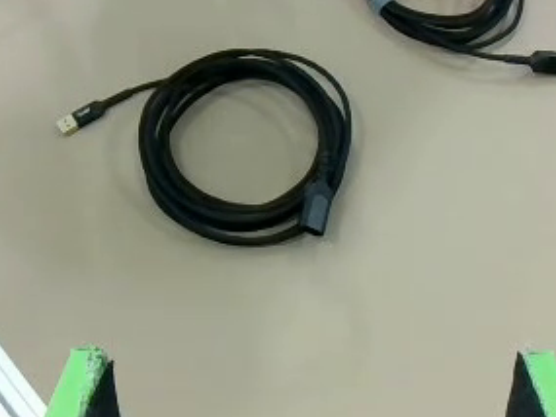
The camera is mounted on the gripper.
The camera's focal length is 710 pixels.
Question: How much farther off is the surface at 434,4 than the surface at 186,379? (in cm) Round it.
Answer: 12 cm

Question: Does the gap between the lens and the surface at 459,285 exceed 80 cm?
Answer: No

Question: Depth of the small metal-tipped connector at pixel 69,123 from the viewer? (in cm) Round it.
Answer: 49 cm

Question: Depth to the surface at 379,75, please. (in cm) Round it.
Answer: 51 cm

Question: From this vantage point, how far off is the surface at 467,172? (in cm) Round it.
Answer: 47 cm

